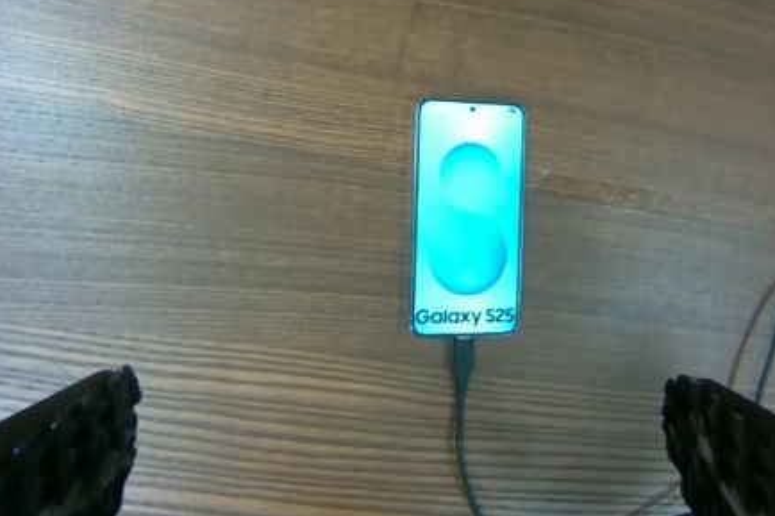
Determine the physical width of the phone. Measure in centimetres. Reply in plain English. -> Approximately 6.8 cm.
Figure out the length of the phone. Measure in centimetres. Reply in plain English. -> My estimate is 14.3 cm.
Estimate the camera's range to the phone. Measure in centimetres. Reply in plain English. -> Roughly 35.6 cm.
